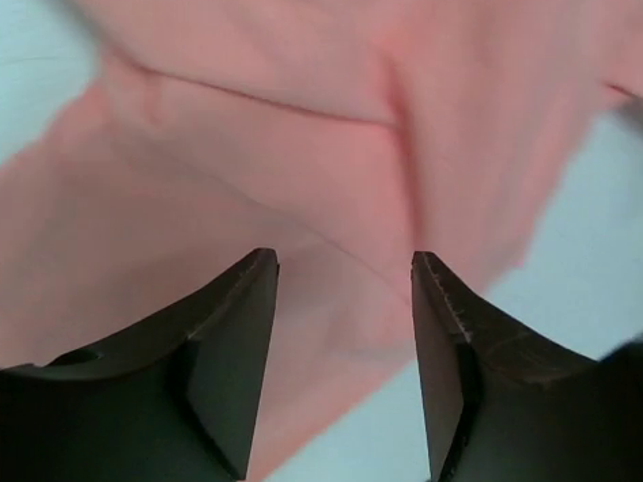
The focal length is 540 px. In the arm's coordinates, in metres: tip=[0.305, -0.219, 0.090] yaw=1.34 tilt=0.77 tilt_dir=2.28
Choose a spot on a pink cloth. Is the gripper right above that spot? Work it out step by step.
Pink cloth: pixel (360, 67)
Spot straight below the gripper: (248, 192)
Gap right in the image: about 0.053 m
Gap up in the image: about 0.048 m
Image right, in the arm's axes = (cos(yaw), sin(yaw)) = (cos(1.34), sin(1.34)) = (0.229, 0.973)
Image up, in the arm's axes = (-sin(yaw), cos(yaw)) = (-0.973, 0.229)
Move = gap right * image right + gap up * image up = 0.053 * (0.229, 0.973) + 0.048 * (-0.973, 0.229) = (-0.035, 0.063) m
Target = tip + move = (0.305, -0.219) + (-0.035, 0.063) = (0.270, -0.156) m
Length of the move = sqrt((-0.035)^2 + 0.063^2) = 0.072 m
Lined up (within 0.02 m)? 0.072 >= 0.02, so no
